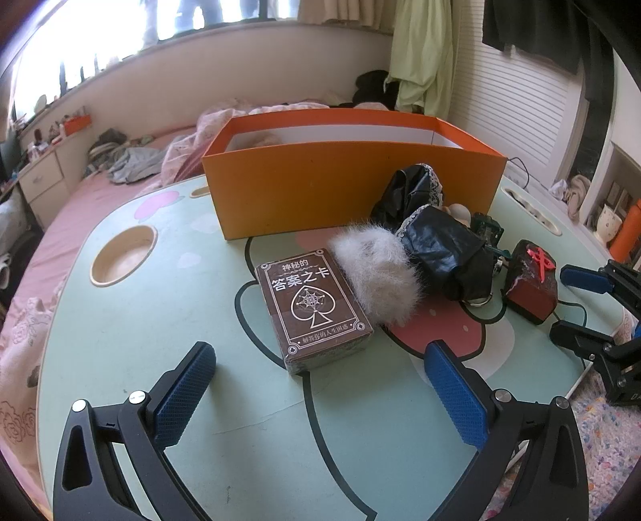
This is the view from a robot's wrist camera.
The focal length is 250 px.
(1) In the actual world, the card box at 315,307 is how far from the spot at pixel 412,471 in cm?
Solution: 8.4
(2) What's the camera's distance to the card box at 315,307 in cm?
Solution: 10.6
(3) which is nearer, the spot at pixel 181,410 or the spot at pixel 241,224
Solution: spot at pixel 181,410
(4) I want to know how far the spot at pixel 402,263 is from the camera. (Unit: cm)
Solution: 10.3
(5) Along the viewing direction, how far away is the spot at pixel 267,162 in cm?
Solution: 13.1
